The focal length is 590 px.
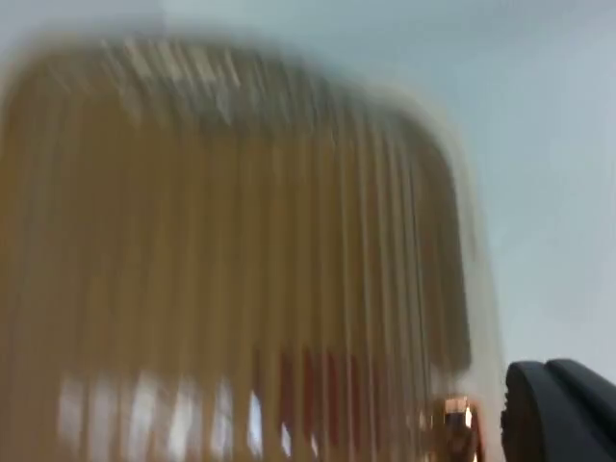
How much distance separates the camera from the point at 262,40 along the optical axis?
51.2 centimetres

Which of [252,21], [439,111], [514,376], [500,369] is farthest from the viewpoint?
[252,21]

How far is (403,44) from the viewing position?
1.437 feet

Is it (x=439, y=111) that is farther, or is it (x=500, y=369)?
(x=439, y=111)

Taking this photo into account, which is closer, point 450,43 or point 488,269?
point 488,269

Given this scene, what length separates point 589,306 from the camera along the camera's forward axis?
1.077 ft

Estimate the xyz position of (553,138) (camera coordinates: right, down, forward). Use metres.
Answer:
(0.148, -0.063, 0.364)

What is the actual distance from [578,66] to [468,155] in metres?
0.084

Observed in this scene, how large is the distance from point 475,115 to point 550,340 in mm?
153

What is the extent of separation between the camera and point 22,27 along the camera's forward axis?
466 millimetres

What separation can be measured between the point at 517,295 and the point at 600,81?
0.460ft

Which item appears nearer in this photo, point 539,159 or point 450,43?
point 539,159

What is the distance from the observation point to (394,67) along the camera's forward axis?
0.437m

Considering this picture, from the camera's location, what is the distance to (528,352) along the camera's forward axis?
33.6 centimetres

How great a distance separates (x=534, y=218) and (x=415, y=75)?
139mm

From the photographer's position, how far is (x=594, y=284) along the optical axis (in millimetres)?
330

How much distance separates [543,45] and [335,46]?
159 mm

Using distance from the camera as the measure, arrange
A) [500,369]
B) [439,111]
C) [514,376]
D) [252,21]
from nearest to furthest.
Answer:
1. [514,376]
2. [500,369]
3. [439,111]
4. [252,21]

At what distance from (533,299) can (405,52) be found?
20.5 cm

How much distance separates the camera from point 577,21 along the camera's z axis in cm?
37.8

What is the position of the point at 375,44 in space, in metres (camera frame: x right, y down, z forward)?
(0.049, -0.150, 0.451)

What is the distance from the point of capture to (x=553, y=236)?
1.141ft

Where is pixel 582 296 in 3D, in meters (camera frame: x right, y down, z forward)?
(0.151, 0.031, 0.331)
